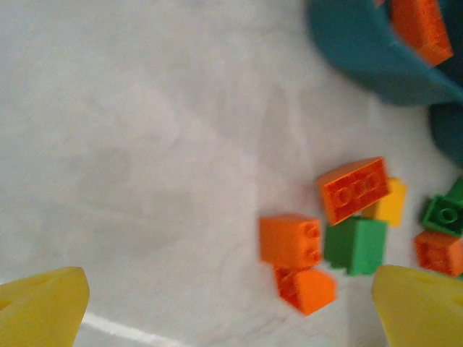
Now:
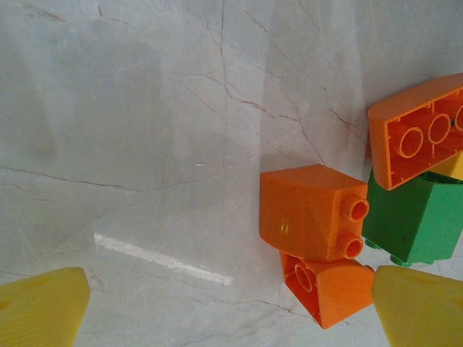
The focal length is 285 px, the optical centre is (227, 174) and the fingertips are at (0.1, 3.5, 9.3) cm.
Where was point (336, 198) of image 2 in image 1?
[302, 226]
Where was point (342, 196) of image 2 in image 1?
[305, 225]
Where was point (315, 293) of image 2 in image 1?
[297, 292]
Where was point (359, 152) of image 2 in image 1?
[315, 205]
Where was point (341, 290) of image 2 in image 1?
[312, 288]
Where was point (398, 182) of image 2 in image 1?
[338, 220]
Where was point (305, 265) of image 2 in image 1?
[289, 274]
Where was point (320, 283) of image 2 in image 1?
[298, 281]
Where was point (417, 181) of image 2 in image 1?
[349, 220]
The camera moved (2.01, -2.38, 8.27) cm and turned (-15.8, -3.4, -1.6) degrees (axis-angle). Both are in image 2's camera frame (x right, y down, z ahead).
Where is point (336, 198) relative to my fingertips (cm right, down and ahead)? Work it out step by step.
Match in image 1: (302, 226)
Lens distortion: small
Without the rotation = (302, 226) rotated by (15.8, 3.4, 1.6) degrees = (319, 149)
Parallax in y = 149 - 198 = -49 px
Pixels from centre = 149 - 174 = -25 px
Depth = (focal length · move down - pixels from centre · move ahead) / parallax = (285 · (-2.38) - (-25) · 8.27) / (-49) = (-678.3 - (-206.75)) / (-49) = -471.55 / (-49) = 9.6 cm
Right of the camera = (x - centre x) · depth / focal length = (336 - 227) · 9.6 / 285 = 3.7 cm
Down from the camera = (y - centre y) · depth / focal length = (198 - 174) · 9.6 / 285 = 0.8 cm
Offset = (right, down, depth) - fingertips = (3.7, 0.8, 9.6) - (0.1, 3.5, 9.3) = (3.6, -2.7, 0.3) cm
Between the fingers? no
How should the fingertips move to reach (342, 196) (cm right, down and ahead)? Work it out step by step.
Match in image 1: (305, 225)
Lens distortion: small
Without the rotation = (305, 225) rotated by (15.8, 3.4, 1.6) degrees = (322, 148)
Parallax in y = 148 - 196 = -48 px
Pixels from centre = 148 - 174 = -26 px
Depth = (focal length · move down - pixels from centre · move ahead) / parallax = (285 · (-2.38) - (-26) · 8.27) / (-48) = (-678.3 - (-215.02)) / (-48) = -463.28 / (-48) = 9.7 cm
Right of the camera = (x - centre x) · depth / focal length = (342 - 227) · 9.7 / 285 = 3.9 cm
Down from the camera = (y - centre y) · depth / focal length = (196 - 174) · 9.7 / 285 = 0.7 cm
Offset = (right, down, depth) - fingertips = (3.9, 0.7, 9.7) - (0.1, 3.5, 9.3) = (3.8, -2.8, 0.4) cm
Between the fingers? no
